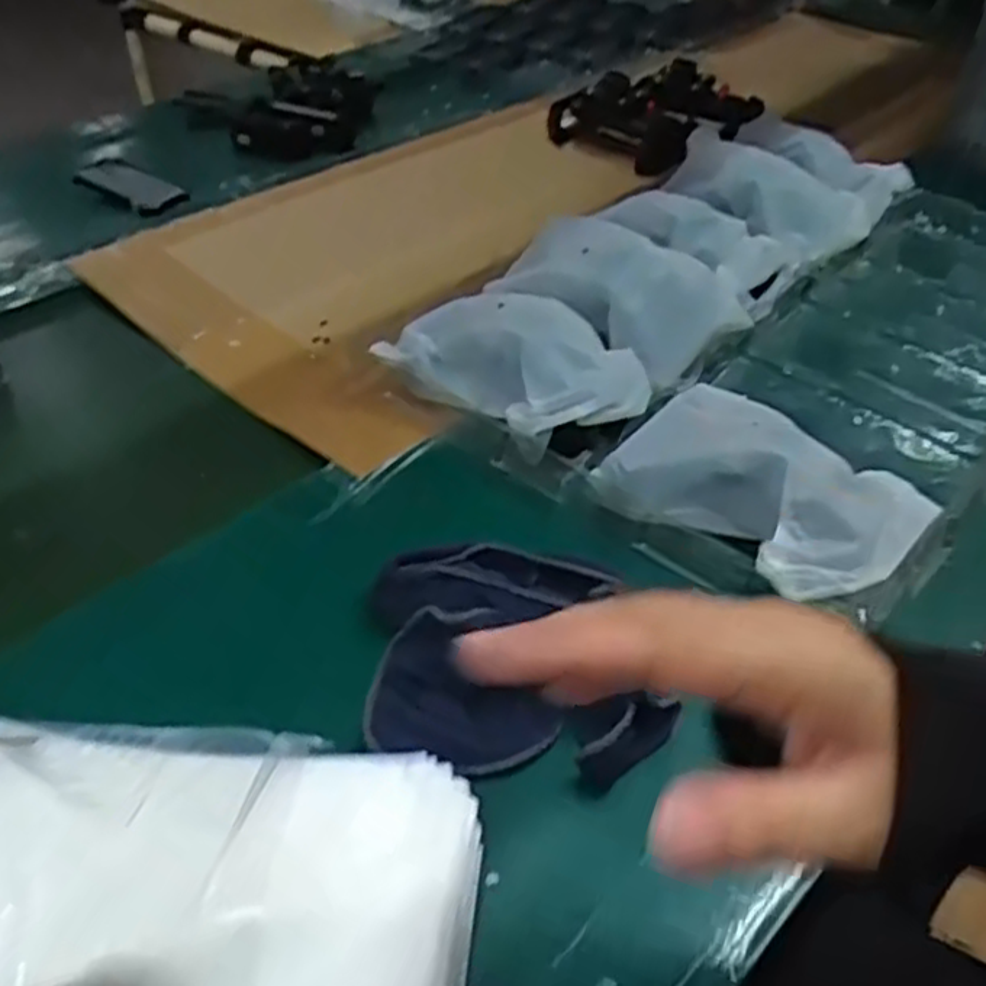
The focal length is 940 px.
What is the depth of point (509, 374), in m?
0.56
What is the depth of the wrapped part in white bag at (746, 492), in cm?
51.7
